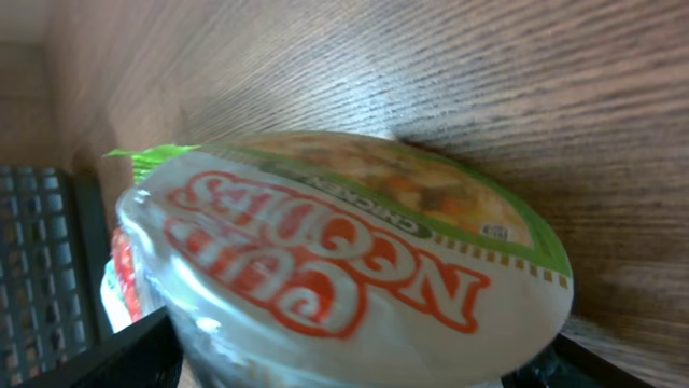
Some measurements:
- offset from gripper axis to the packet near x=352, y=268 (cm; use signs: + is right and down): (0, -3)
